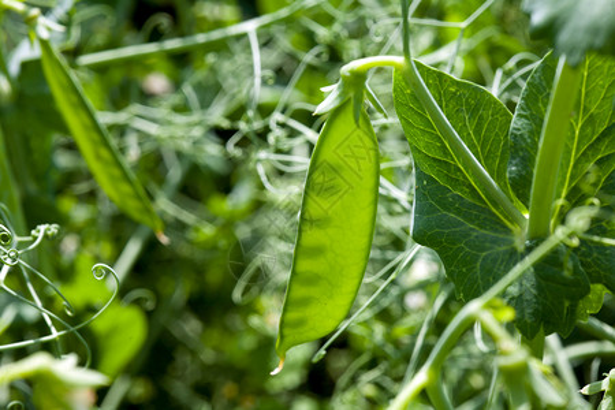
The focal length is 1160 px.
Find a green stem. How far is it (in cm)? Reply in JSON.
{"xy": [551, 149], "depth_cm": 28.2}
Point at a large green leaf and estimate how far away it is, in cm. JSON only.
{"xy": [473, 217], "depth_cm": 30.9}
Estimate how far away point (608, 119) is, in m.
0.303
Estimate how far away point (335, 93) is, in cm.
29.1
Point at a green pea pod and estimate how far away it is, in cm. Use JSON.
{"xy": [331, 228], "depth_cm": 30.1}
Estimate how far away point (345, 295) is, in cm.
30.5
